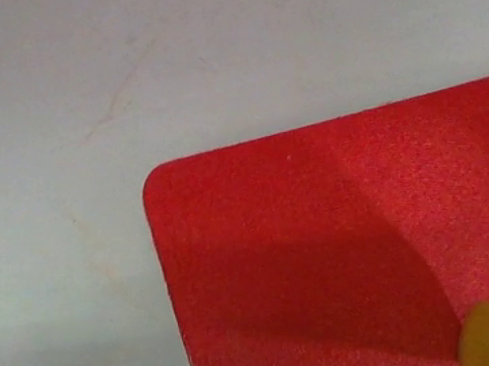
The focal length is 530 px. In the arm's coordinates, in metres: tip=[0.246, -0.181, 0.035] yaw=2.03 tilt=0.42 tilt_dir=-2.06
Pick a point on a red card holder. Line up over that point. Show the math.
Red card holder: pixel (332, 249)
Spot straight below the gripper: (213, 292)
Gap right in the picture ≈ 0.025 m
Gap up in the picture ≈ 0.011 m
Picture right, in the arm's axes = (cos(yaw), sin(yaw)) = (cos(2.03), sin(2.03)) = (-0.443, 0.896)
Picture up, in the arm's axes = (-sin(yaw), cos(yaw)) = (-0.896, -0.443)
Move = gap right · picture right + gap up · picture up = 0.025 · (-0.443, 0.896) + 0.011 · (-0.896, -0.443) = (-0.021, 0.018) m
Target = tip + move = (0.246, -0.181) + (-0.021, 0.018) = (0.225, -0.163) m
Length of the move = √((-0.021)² + 0.018²) = 0.028 m
Lined up before the move (within 0.02 m)? 0.028 ≥ 0.02, so no
